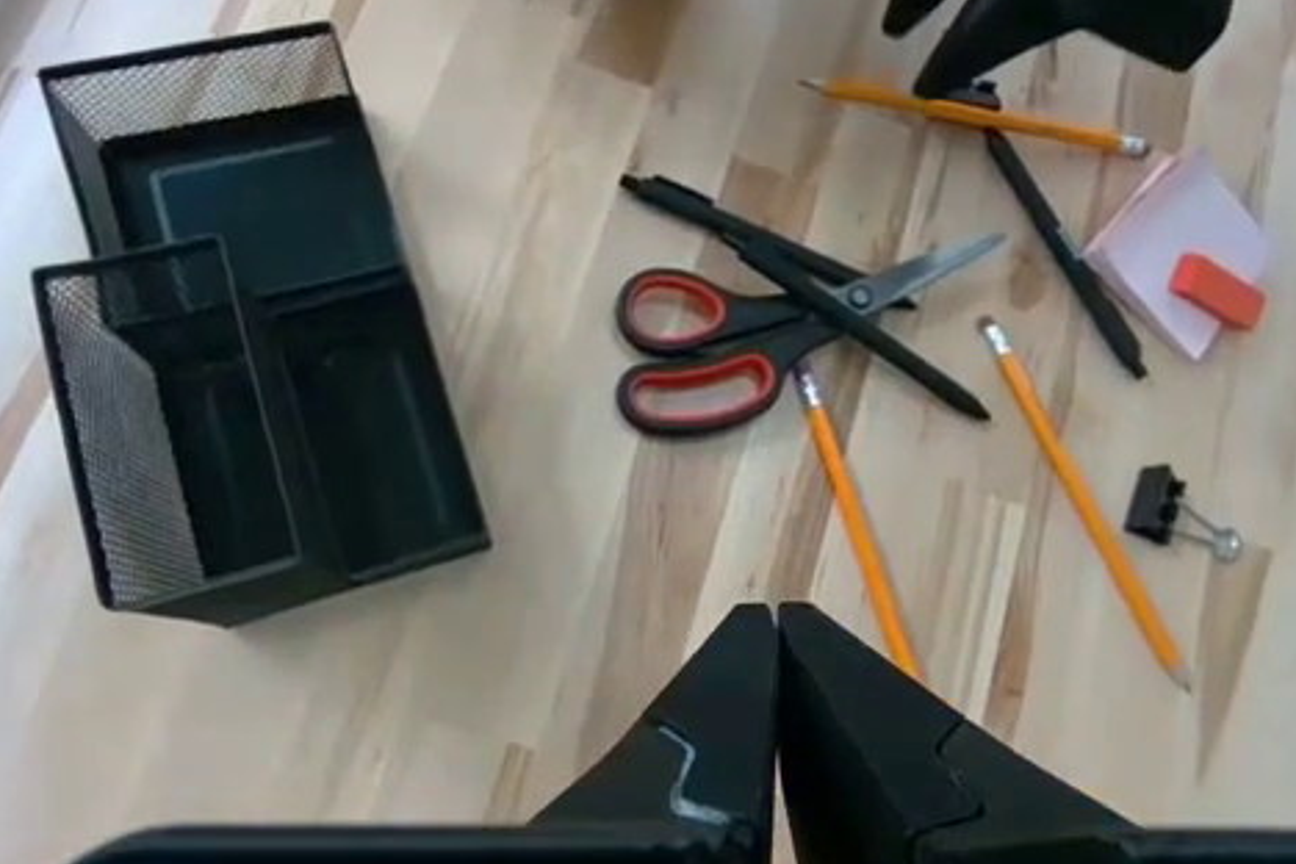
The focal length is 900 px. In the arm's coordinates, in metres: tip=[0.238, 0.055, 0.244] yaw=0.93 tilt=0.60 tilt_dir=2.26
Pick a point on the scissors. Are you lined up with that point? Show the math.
Scissors: pixel (760, 339)
Going straight down, the gripper lands at: (630, 693)
Offset right in the image ≈ 0.054 m
Offset up in the image ≈ 0.152 m
Image right, in the arm's axes = (cos(yaw), sin(yaw)) = (cos(0.93), sin(0.93)) = (0.598, 0.802)
Image up, in the arm's axes = (-sin(yaw), cos(yaw)) = (-0.802, 0.598)
Move = offset right · image right + offset up · image up = 0.054 · (0.598, 0.802) + 0.152 · (-0.802, 0.598) = (-0.090, 0.134) m
Goal = tip + move = (0.238, 0.055) + (-0.090, 0.134) = (0.148, 0.189) m
Distance to move = √((-0.090)² + 0.134²) = 0.161 m
Lined up (within 0.02 m)? 0.161 ≥ 0.02, so no
